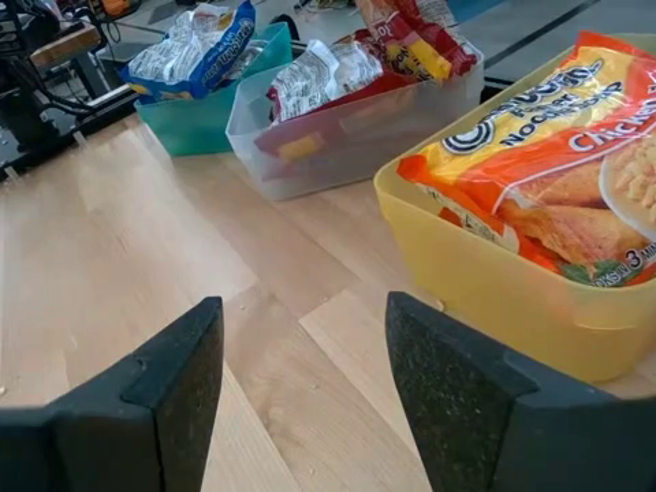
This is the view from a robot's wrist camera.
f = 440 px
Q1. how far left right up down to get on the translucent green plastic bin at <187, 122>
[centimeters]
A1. left by 9.0, up by 1.5

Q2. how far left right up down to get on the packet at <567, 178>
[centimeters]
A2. right by 11.1, up by 1.9

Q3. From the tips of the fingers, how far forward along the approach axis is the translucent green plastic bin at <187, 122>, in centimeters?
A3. 37.6

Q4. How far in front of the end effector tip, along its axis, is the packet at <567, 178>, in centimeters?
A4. 7.9

